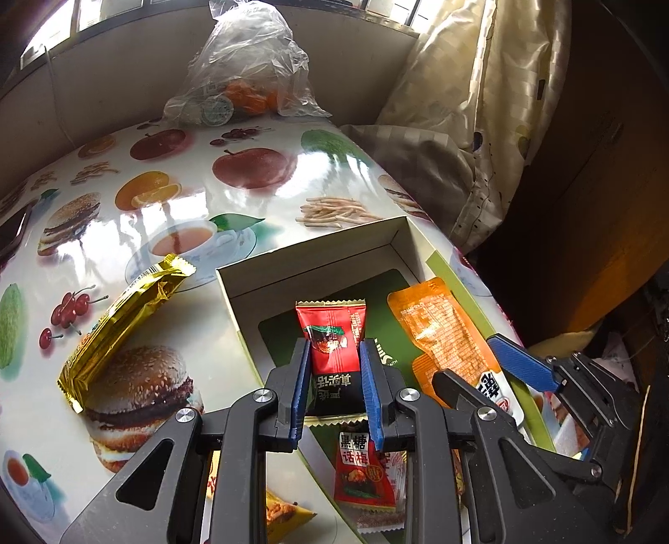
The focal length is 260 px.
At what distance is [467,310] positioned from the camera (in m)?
0.169

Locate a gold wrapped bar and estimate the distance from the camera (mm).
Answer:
(126,310), 119 mm

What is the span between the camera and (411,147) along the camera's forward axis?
18.12 inches

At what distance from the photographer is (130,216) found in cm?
17.9

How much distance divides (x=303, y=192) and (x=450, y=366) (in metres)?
0.198

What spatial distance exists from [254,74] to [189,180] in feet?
0.551

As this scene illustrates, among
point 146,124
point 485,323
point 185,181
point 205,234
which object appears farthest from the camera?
point 146,124

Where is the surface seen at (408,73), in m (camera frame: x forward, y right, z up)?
(0.426, 0.172, 0.473)

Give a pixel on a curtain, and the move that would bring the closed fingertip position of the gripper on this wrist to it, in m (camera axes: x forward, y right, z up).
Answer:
[481, 105], offset (0.223, 0.292, 0.380)

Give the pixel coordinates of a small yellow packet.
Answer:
[284, 515]

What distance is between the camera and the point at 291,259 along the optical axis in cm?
16.1

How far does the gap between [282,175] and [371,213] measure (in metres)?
0.100

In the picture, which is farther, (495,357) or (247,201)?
(247,201)

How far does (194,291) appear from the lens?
0.527 feet

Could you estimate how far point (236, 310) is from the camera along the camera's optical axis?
0.512ft

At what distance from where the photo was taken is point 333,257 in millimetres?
187

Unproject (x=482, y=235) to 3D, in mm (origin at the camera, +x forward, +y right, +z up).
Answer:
(492, 331, 101)

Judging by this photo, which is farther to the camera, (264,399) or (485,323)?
(485,323)

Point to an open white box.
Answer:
[310,260]

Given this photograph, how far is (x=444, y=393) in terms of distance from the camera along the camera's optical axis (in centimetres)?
11.9

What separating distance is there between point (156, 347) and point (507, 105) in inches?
26.04
